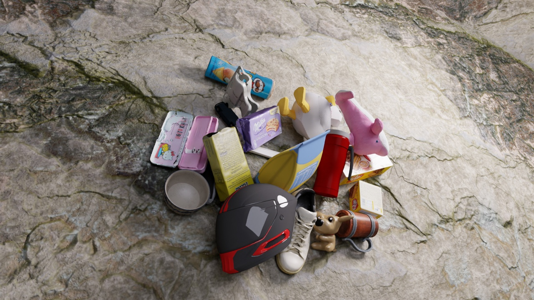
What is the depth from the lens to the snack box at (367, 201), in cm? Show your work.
Edges: (358, 181), (379, 218)
True span across the line of sight ≈ 13.4 cm
Apparent span = √((379 − 358)² + (218 − 181)²) = 43 px
Focal length ≈ 380 px
Depth = focal length × true span ÷ apparent span = 380 × 13.4 ÷ 43 = 118.4 cm
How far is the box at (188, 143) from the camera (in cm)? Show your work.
Edges: (187, 112), (170, 167)
True span across the line of sight ≈ 16.0 cm
Apparent span = √((187 − 170)² + (167 − 112)²) = 58 px
Depth = focal length × true span ÷ apparent span = 380 × 16.0 ÷ 58 = 104.8 cm
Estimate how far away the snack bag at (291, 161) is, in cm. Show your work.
Edges: (254, 178), (328, 133)
True span across the line of sight ≈ 24.2 cm
Apparent span = √((328 − 254)² + (178 − 133)²) = 87 px
Depth = focal length × true span ÷ apparent span = 380 × 24.2 ÷ 87 = 105.7 cm
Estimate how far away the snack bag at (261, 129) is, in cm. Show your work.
Edges: (238, 133), (280, 116)
True span across the line of sight ≈ 13.7 cm
Apparent span = √((280 − 238)² + (133 − 116)²) = 45 px
Depth = focal length × true span ÷ apparent span = 380 × 13.7 ÷ 45 = 115.7 cm
